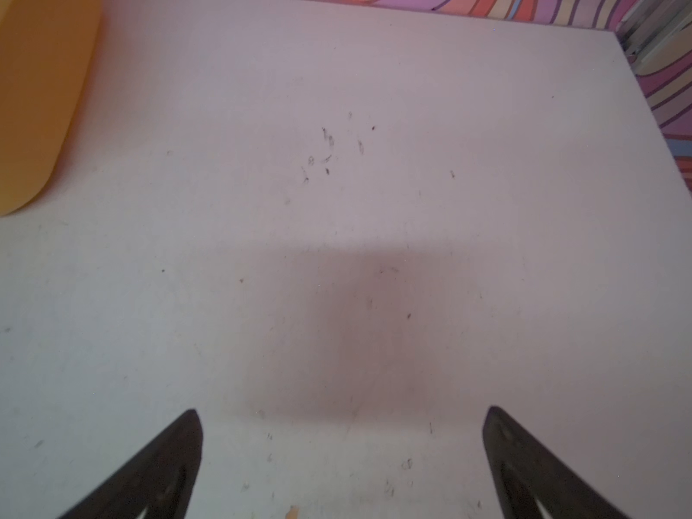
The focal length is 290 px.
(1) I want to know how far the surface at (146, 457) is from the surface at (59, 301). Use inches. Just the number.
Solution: 6.1
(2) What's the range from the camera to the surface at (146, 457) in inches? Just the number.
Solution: 2.7
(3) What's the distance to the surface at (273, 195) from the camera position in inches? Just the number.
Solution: 8.0
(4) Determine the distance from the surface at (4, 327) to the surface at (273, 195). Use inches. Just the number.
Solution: 6.4
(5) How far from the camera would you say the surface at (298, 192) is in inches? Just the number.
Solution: 8.1
